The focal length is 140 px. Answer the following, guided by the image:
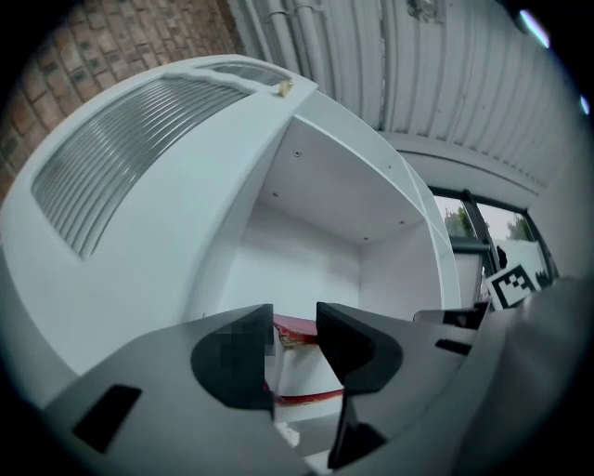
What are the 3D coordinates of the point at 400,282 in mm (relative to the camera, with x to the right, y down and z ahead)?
(276, 123, 316)

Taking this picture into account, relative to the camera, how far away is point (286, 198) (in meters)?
0.356

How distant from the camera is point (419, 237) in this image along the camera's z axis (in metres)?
0.303

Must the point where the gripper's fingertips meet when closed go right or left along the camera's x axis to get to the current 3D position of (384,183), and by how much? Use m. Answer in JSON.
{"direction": "right", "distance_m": 0.173}

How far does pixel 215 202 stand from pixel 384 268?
0.451m

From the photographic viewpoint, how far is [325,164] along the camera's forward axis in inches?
9.78

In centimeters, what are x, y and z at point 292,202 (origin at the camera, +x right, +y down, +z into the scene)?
(-1.1, -9.0, 36.4)

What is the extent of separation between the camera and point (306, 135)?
206 mm

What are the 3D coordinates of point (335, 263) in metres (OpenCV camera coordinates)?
(0.121, 0.087, 0.430)

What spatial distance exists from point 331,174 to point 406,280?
324mm

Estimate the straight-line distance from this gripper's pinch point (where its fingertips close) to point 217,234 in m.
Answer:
0.084

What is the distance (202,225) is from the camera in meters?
0.067

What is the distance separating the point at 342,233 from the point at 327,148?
11.40 inches

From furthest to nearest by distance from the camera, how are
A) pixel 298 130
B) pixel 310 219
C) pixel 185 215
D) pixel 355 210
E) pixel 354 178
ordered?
pixel 310 219 > pixel 355 210 > pixel 354 178 > pixel 298 130 > pixel 185 215

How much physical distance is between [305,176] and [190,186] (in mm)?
248

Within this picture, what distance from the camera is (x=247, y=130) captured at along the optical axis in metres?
0.105

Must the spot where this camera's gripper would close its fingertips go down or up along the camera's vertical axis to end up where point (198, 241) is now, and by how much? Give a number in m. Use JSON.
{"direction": "up", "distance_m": 0.051}

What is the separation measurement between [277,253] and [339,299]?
0.767 ft

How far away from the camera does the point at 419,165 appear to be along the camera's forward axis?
1.097 meters

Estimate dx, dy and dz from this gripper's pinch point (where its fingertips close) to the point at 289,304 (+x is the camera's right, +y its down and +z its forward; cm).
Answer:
(-2.8, 11.9, 22.4)

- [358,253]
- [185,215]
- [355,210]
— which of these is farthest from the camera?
[358,253]

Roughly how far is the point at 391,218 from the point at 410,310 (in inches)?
9.48

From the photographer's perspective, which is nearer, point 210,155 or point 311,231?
point 210,155

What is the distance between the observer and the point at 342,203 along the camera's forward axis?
1.090ft

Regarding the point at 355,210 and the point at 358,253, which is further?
the point at 358,253

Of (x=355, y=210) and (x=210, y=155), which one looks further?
(x=355, y=210)

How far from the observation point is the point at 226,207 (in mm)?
79
